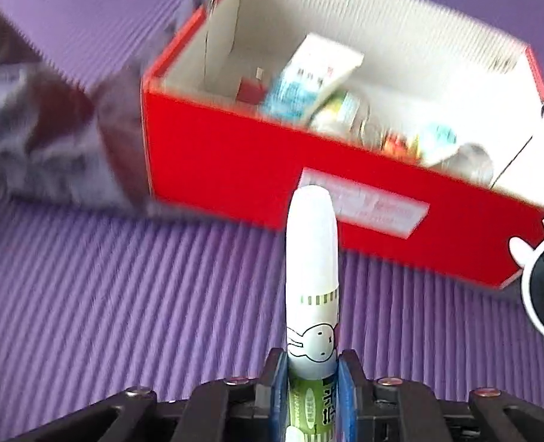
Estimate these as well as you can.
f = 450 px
<question>Where along the depth axis is pixel (433,207), counting from the camera?</question>
<answer>Around 26.1 centimetres</answer>
<question>Which one is closer up, pixel (211,164) or pixel (516,18)?</question>
<answer>Pixel (211,164)</answer>
<question>Tell me the distance between the camera and pixel (327,297).</question>
<answer>Around 12.6 centimetres</answer>
<question>i need the depth for the purple mat located at (76,296)</question>
<answer>Around 28.2 centimetres</answer>
<question>distance from camera to pixel (148,430)?</question>
<answer>Around 8.5 centimetres</answer>
<question>Pixel (352,412) is how far from the camera?</question>
<answer>Around 9.6 centimetres</answer>
